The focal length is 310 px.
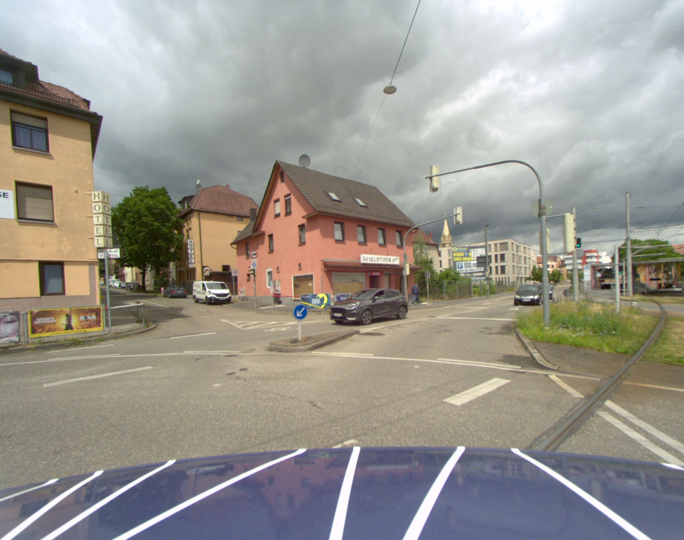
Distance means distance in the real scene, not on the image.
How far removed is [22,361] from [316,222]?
595 inches

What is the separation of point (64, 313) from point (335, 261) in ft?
45.4

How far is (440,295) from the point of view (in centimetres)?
3027

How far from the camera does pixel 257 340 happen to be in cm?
1036

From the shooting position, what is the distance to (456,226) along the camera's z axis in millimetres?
19013

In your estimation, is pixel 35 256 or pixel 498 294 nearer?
pixel 35 256

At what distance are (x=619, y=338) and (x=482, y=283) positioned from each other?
3503cm

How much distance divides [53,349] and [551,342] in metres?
14.3

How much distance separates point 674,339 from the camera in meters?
8.94

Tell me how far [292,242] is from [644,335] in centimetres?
1958

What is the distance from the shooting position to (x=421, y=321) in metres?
15.8

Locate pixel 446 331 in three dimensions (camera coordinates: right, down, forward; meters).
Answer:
(4.12, 2.42, 11.65)

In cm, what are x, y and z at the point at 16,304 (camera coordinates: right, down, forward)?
(-1149, 126, 1154)

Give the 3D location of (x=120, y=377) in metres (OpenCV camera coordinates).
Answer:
(-4.37, 2.15, 6.23)

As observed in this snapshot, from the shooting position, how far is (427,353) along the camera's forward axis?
796 cm

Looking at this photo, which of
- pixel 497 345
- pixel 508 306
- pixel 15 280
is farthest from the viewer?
pixel 508 306

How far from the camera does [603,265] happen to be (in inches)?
2276

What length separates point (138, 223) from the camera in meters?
36.5

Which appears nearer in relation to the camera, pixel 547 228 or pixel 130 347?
pixel 547 228

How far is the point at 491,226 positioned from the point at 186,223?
38109mm

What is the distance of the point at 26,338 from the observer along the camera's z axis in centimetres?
936

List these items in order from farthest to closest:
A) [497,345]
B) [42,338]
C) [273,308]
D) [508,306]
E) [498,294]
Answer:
[498,294] > [508,306] > [273,308] > [42,338] > [497,345]

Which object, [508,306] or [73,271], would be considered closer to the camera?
[73,271]
